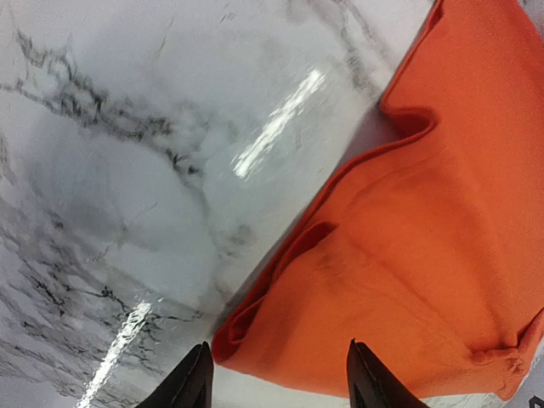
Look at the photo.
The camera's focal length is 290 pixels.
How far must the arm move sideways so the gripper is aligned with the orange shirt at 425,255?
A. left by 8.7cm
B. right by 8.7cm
B
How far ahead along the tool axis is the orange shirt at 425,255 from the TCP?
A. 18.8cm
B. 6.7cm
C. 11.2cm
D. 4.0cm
B
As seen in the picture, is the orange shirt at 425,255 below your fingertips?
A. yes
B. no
B
